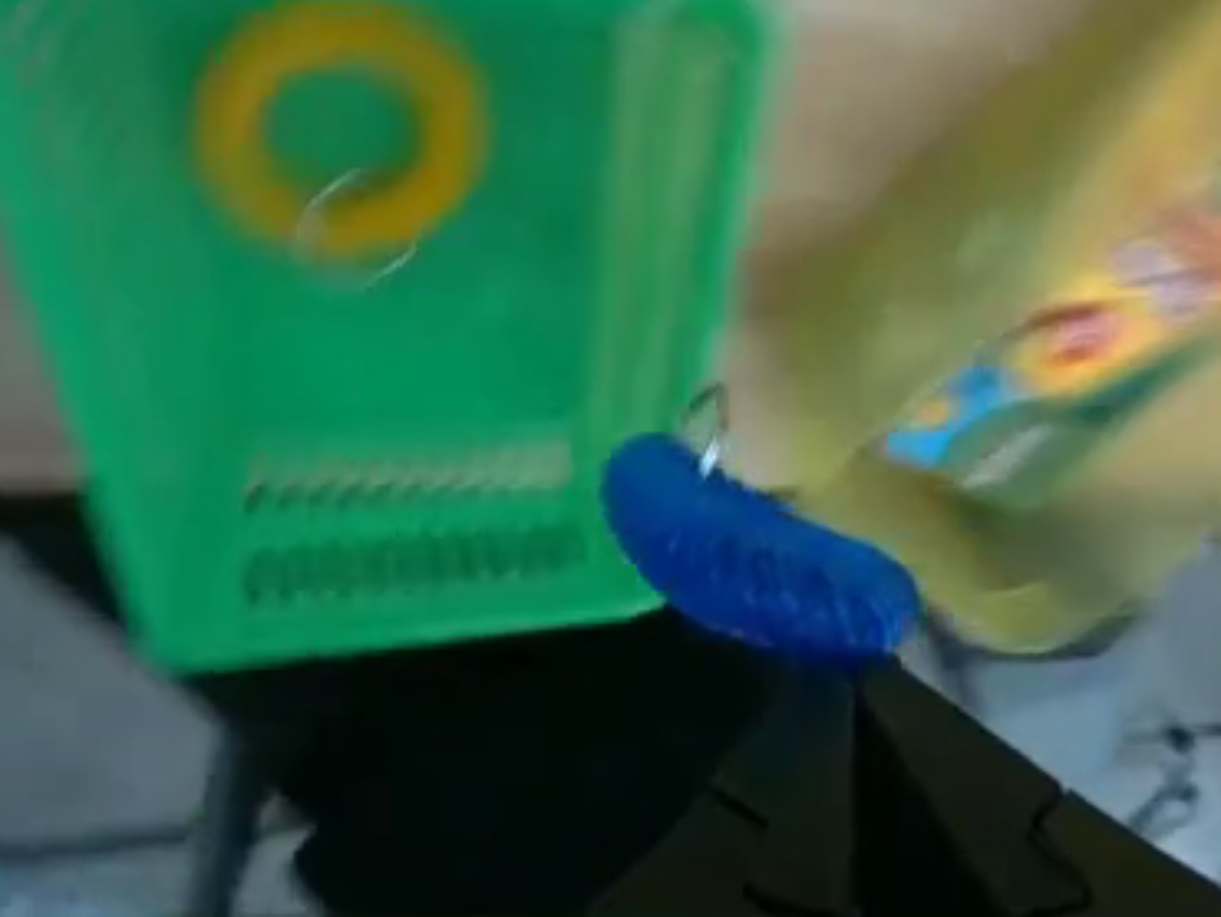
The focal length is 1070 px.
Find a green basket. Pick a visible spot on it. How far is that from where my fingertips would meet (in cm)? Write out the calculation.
Where the fingertips would meet: pixel (850, 694), depth ≈ 11.0 cm
Green basket: pixel (351, 410), depth ≈ 26.2 cm
Forward = object depth - fingertip depth = 26.2 - 11.0 = 15.2 cm
Right of the fingertips ≈ -10.8 cm
Down from the fingertips ≈ -4.3 cm
Straight-line distance = √(forward² + right² + down²) = √(15.2² + (-10.8)² + (-4.3)²) = 19.1 cm
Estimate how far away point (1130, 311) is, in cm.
25.9
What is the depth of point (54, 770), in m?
1.306
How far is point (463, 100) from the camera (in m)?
0.204
